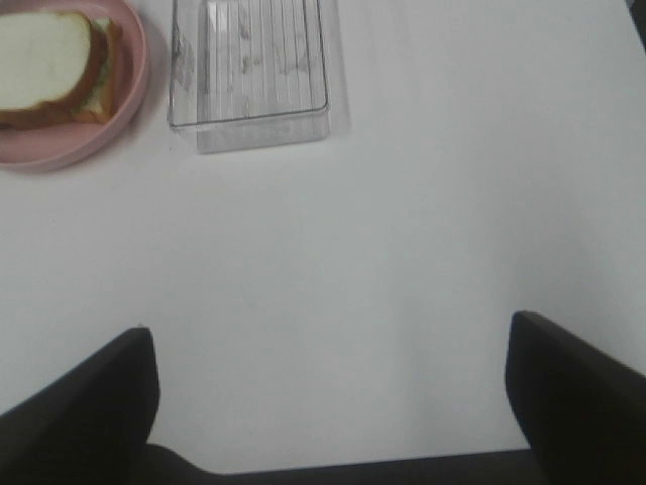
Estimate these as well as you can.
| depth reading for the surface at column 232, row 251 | 42 centimetres |
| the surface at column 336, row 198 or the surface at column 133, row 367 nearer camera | the surface at column 133, row 367 |
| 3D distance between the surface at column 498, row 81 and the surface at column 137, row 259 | 35 centimetres |
